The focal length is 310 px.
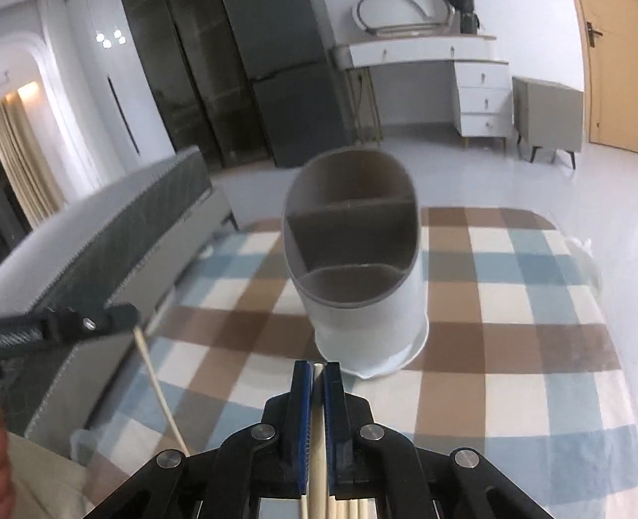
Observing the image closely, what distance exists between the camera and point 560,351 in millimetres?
231

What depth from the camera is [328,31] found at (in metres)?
1.542

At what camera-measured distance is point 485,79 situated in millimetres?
1342

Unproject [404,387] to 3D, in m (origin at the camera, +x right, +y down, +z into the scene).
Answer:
(0.080, 0.117, 0.258)

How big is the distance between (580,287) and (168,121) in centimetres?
247.6

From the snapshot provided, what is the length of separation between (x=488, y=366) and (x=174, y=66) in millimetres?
2356

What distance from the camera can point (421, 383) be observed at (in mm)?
256

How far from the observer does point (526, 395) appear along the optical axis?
0.212 metres

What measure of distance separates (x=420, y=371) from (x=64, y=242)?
107.1cm

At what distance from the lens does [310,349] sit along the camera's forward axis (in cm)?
32.1

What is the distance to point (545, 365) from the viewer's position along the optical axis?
22.7cm

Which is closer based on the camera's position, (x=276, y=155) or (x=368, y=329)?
(x=368, y=329)

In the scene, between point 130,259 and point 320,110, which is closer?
point 130,259

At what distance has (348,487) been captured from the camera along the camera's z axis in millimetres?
57

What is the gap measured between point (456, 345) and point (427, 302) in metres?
0.068

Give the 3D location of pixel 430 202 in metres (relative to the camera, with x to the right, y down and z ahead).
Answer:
(0.468, -0.245, 1.216)

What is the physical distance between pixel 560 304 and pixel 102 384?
979 mm

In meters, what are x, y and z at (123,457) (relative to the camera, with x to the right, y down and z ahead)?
(-0.226, 0.219, 0.241)

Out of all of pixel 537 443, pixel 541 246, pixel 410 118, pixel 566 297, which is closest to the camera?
pixel 537 443

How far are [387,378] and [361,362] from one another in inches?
1.44

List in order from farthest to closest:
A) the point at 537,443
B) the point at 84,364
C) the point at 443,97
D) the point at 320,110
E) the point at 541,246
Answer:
the point at 443,97
the point at 320,110
the point at 84,364
the point at 541,246
the point at 537,443

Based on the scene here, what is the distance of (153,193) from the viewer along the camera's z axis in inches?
34.99

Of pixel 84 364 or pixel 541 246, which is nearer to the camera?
pixel 541 246
